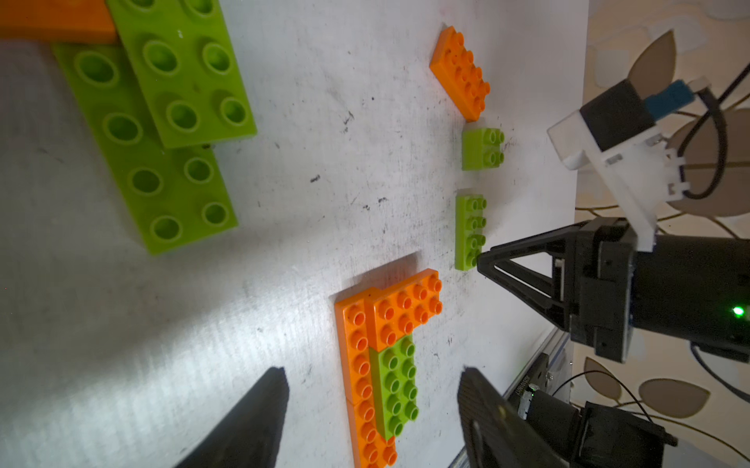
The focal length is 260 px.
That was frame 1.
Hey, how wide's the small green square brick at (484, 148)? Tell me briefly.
I'd estimate 0.037 m.
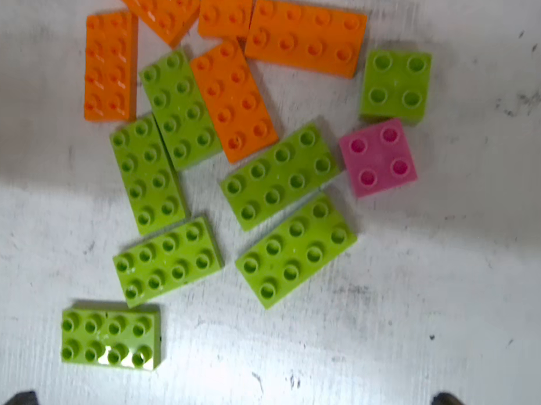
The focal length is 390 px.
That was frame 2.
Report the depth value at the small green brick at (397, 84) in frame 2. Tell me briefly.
It's about 0.208 m away.
